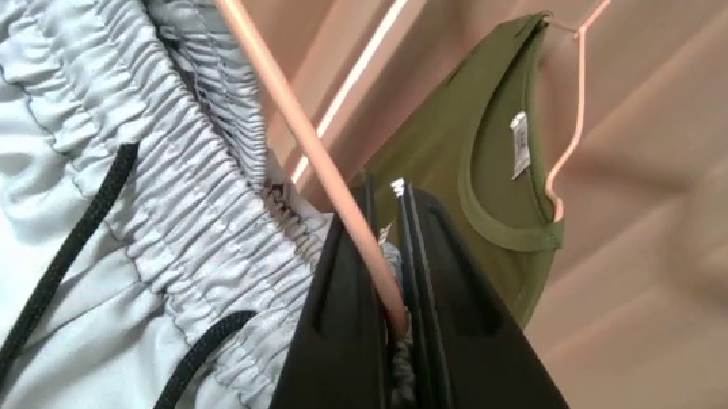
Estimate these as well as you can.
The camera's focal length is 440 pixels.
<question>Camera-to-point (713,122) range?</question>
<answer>393 mm</answer>
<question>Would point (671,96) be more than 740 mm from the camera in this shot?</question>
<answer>no</answer>
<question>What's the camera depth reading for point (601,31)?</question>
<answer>401 mm</answer>
